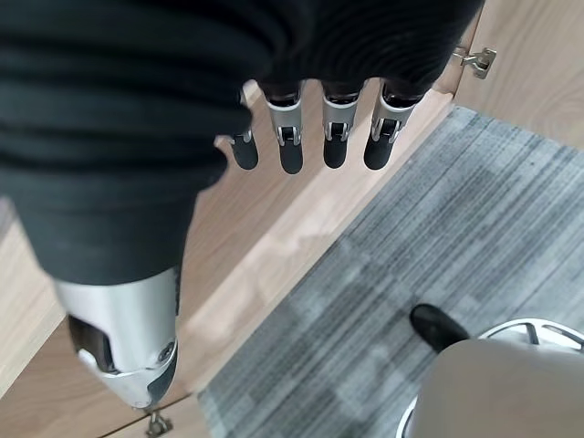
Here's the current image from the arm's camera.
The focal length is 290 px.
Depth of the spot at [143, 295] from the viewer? Roughly 0.070 meters from the viewpoint.
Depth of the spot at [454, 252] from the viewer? Roughly 0.579 meters from the viewpoint.
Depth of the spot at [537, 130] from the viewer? Roughly 0.524 meters from the viewpoint.
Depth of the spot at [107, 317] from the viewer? Roughly 0.068 meters from the viewpoint.
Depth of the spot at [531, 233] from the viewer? Roughly 0.544 meters from the viewpoint.
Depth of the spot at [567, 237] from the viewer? Roughly 0.525 meters from the viewpoint.
